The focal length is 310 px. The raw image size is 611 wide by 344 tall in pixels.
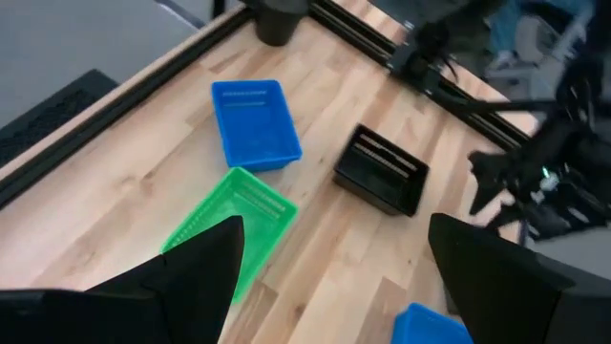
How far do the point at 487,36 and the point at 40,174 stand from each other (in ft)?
2.590

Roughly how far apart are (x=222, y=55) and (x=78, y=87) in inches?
17.79

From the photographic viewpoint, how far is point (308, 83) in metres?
0.648

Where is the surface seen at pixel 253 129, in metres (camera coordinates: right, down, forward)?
(-0.098, -0.082, 0.554)

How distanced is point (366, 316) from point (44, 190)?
49.0 cm

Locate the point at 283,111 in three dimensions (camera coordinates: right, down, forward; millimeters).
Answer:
(-43, -109, 527)

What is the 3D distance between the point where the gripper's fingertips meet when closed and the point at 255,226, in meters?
0.381

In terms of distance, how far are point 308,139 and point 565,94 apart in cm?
39.0

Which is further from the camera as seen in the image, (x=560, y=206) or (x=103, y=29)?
(x=103, y=29)

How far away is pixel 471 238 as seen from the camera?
83 millimetres

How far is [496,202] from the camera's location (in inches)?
25.36

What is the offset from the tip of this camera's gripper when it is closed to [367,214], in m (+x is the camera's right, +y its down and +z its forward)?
(0.095, 0.051, 0.442)

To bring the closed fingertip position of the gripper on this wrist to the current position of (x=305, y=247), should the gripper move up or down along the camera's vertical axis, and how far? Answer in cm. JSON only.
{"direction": "down", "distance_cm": 9.6}

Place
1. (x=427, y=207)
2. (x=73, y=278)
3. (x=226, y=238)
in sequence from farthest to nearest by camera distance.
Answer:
(x=427, y=207) → (x=73, y=278) → (x=226, y=238)

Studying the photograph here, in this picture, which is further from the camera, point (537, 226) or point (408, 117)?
point (408, 117)

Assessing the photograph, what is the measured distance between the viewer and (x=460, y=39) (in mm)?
601

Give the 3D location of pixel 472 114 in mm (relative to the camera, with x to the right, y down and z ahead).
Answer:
(399, -149, 748)

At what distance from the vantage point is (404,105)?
70.9 cm

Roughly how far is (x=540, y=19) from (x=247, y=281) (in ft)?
8.518

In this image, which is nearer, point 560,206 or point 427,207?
point 427,207

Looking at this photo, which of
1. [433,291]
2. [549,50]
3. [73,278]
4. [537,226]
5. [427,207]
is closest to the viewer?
[73,278]

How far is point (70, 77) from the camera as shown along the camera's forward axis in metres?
1.428

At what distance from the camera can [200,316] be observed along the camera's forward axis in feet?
0.243

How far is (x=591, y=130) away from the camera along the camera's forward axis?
0.397 m

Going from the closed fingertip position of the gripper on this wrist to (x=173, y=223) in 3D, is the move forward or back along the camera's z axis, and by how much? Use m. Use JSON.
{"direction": "forward", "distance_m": 0.335}

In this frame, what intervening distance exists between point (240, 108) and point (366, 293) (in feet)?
1.261

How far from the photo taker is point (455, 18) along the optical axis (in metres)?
0.597
